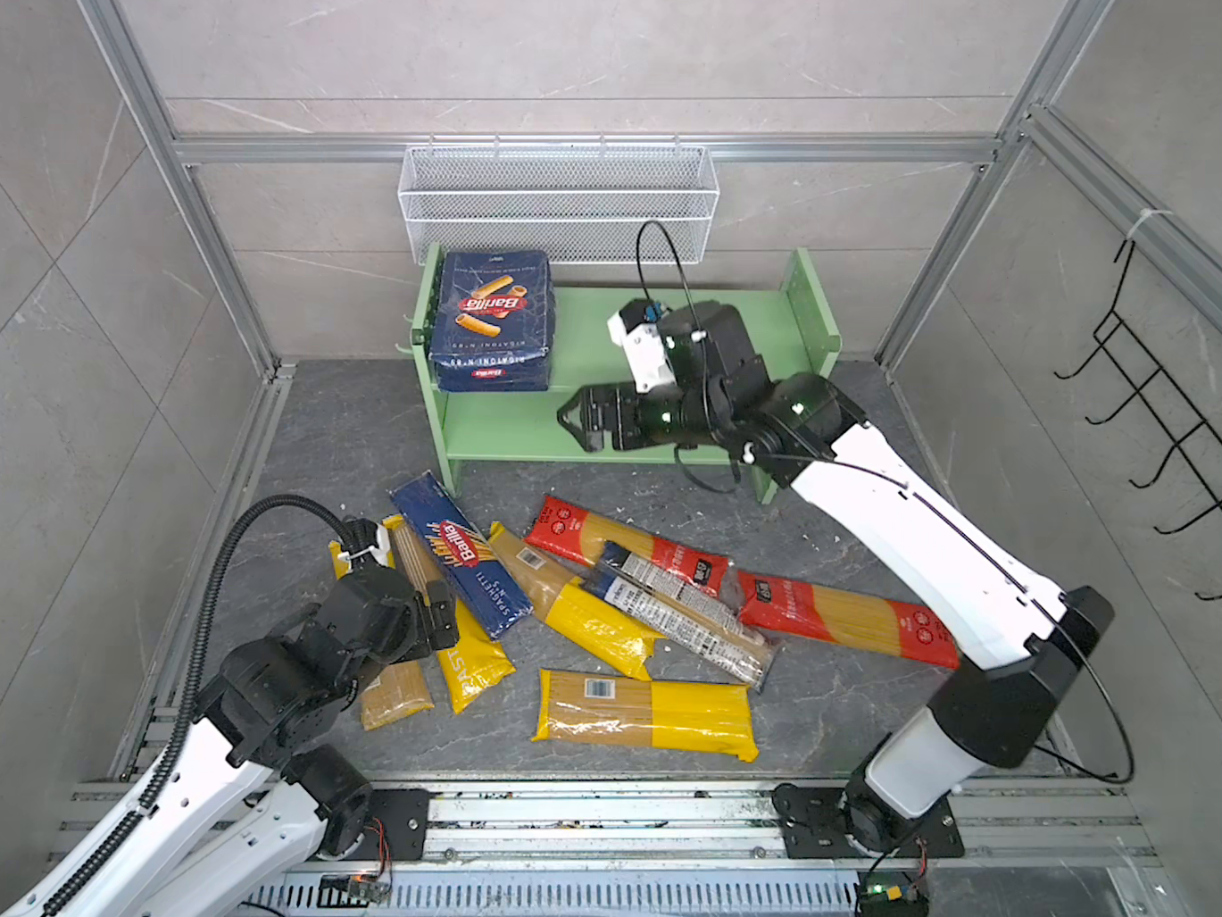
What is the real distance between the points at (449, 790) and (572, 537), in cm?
36.0
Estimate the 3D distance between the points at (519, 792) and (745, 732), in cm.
28.3
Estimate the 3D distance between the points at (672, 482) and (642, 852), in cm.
51.1
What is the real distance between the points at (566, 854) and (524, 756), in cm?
11.1
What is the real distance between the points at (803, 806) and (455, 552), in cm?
52.5
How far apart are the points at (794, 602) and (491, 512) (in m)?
0.459
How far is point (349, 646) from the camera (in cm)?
52.8
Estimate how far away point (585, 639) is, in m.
0.876
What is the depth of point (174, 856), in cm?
44.8
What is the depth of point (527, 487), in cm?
104.3
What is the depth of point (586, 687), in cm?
82.5
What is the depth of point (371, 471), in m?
1.073
